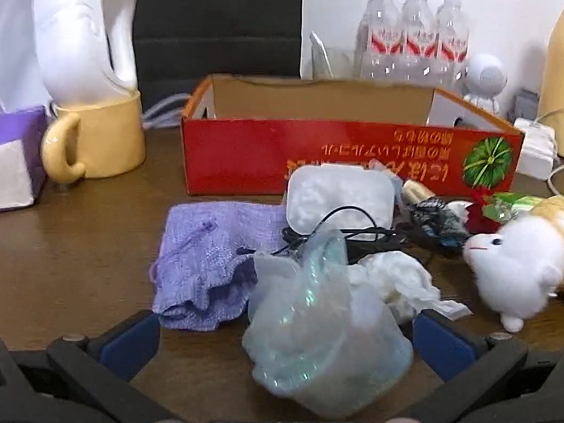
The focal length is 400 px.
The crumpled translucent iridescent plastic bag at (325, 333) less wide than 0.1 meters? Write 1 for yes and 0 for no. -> 1
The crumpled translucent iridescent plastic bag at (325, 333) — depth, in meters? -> 0.154 meters.
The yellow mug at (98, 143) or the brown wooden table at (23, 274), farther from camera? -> The yellow mug.
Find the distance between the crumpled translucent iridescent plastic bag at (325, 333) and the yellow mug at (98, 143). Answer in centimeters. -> 31.6 centimeters.
